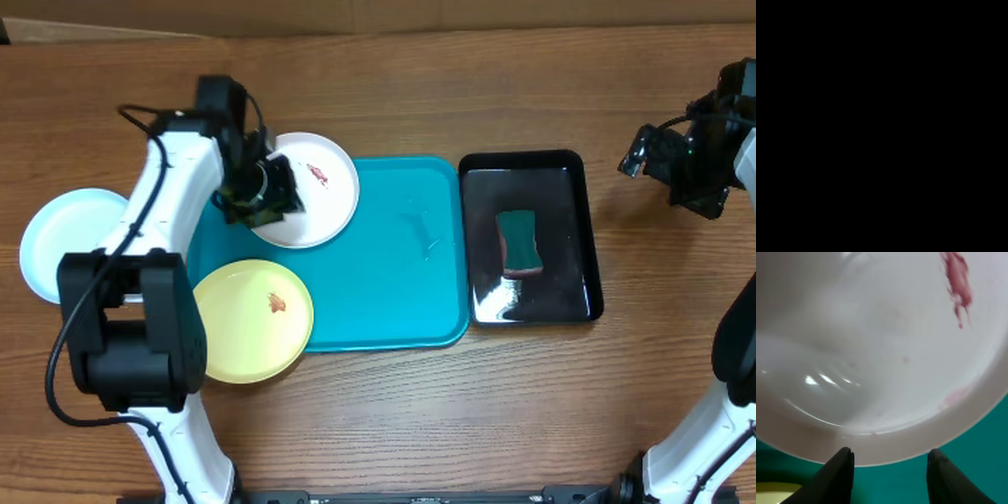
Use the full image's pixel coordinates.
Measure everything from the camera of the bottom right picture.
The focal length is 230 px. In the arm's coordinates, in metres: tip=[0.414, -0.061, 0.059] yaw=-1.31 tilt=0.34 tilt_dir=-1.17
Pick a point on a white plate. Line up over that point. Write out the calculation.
White plate: at (876, 357)
Where the gripper would land: (859, 397)
Gap right in the picture: about 0.012 m
Gap up in the picture: about 0.026 m
Picture right, in the arm's axes = (cos(yaw), sin(yaw)) = (cos(-1.31), sin(-1.31)) = (0.258, -0.966)
Picture up, in the arm's axes = (-sin(yaw), cos(yaw)) = (0.966, 0.258)
Move = gap right * picture right + gap up * picture up = 0.012 * (0.258, -0.966) + 0.026 * (0.966, 0.258) = (0.028, -0.005) m
Target = tip + move = (0.414, -0.061) + (0.028, -0.005) = (0.442, -0.066) m
Distance to move = sqrt(0.028^2 + (-0.005)^2) = 0.028 m
Lined up to begin with (within 0.02 m)? 0.028 >= 0.02, so no
